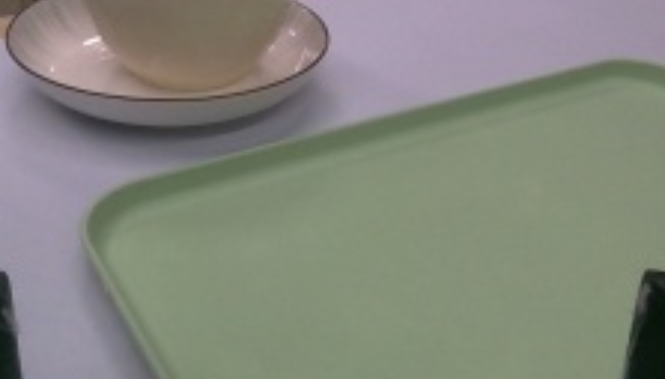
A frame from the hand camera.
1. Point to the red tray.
no red tray in this image
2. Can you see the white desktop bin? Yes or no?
no
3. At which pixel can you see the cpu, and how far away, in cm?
not found
